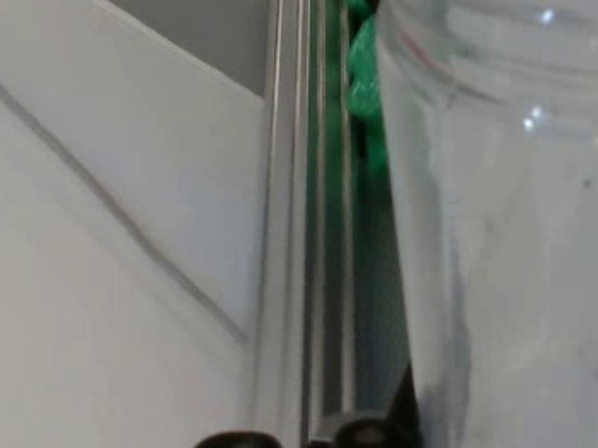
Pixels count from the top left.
Q1. Quick one: depth of the point at (213, 11)?
A1. 0.974 metres

Q2. Quick one: depth of the point at (288, 109)?
A2. 0.884 metres

Q3. Quick one: depth of the point at (370, 118)?
A3. 0.862 metres

Q4. Quick one: depth of the point at (229, 256)?
A4. 0.805 metres

Q5. Quick one: depth of the point at (353, 334)?
A5. 0.739 metres

